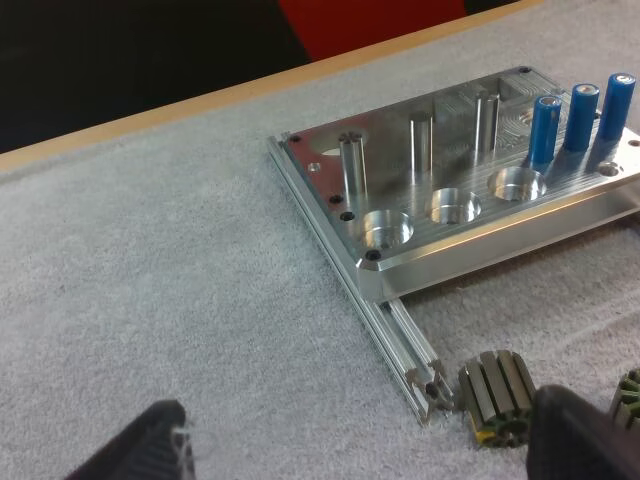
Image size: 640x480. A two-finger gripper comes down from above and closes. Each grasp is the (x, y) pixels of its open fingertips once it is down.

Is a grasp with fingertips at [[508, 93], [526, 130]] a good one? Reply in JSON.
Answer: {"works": false, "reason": "finger_hits_object"}

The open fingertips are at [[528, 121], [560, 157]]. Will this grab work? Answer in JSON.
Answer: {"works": true}

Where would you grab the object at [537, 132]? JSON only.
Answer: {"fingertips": [[528, 120], [556, 160]]}

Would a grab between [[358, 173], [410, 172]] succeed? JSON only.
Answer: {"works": false, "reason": "finger_hits_object"}

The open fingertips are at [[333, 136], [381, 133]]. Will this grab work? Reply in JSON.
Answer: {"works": false, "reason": "misses"}

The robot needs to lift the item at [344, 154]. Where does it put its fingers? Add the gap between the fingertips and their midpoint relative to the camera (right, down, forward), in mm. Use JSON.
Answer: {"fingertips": [[329, 174], [380, 173]], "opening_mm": 38, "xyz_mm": [16, -56, 445]}

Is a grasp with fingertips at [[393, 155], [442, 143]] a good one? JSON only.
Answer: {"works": true}

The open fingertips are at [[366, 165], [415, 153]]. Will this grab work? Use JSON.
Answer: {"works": false, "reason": "finger_hits_object"}

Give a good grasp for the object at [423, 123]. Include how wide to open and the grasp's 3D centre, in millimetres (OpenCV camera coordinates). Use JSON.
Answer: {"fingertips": [[396, 154], [446, 152]], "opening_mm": 36, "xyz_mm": [66, -73, 456]}

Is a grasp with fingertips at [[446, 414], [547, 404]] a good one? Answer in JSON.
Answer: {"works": true}

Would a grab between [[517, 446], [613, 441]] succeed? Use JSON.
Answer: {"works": false, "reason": "finger_hits_object"}

